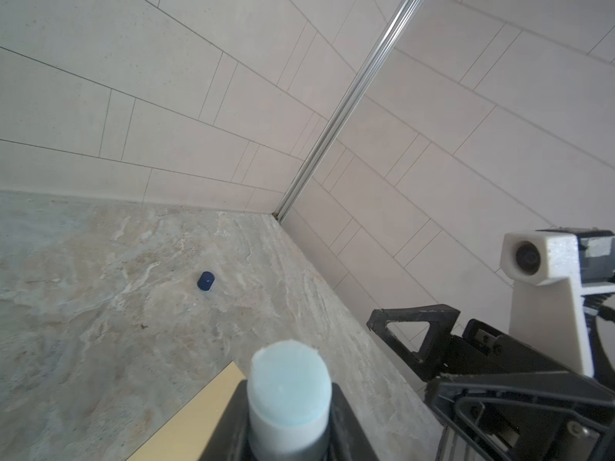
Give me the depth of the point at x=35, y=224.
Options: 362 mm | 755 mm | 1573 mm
362 mm
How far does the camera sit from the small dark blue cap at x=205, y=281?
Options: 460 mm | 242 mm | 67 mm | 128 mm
460 mm
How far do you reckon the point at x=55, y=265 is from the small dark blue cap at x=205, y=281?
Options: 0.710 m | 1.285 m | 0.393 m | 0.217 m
0.217 m
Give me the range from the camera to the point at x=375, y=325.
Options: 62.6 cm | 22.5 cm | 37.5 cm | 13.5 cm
22.5 cm
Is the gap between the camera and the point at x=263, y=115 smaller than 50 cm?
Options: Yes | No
No
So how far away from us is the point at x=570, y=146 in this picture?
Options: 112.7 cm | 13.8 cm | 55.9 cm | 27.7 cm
55.9 cm
